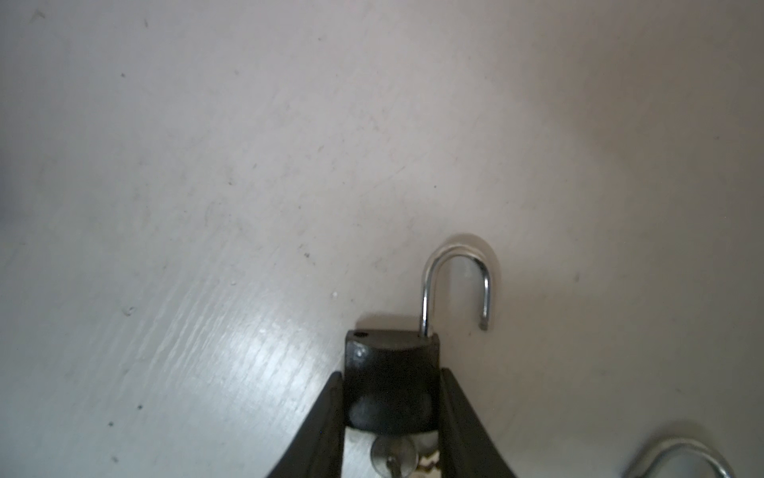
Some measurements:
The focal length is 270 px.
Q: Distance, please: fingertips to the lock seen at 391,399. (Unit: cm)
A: 1.0 centimetres.
